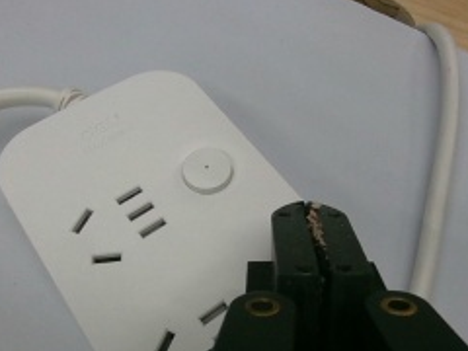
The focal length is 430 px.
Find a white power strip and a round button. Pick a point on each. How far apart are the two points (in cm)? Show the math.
White power strip: at (143, 190), depth ≈ 12.0 cm
Round button: at (205, 164), depth ≈ 12.1 cm
Offset across the image ≈ 1.9 cm
Depth offset = 12.1 − 12.0 = 0.1 cm
Total distance = √(offset across the image² + depth offset²) = √(1.9² + 0.1²) = 1.9 cm
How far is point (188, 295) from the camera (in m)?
0.106
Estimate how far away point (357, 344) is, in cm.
7.7
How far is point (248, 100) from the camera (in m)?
0.176
